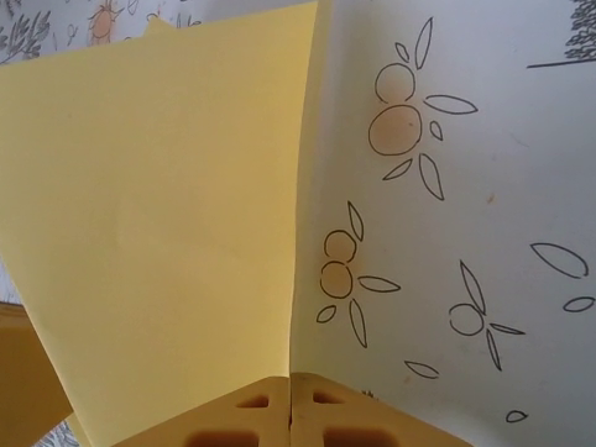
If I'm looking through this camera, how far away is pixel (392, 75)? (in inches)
4.1 in.

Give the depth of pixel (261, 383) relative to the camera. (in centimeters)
8.6 cm.

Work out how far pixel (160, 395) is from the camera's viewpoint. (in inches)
4.7 in.

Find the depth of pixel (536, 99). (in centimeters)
8.7 cm.

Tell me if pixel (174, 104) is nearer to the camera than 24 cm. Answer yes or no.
Yes.

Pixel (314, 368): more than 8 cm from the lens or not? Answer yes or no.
Yes.

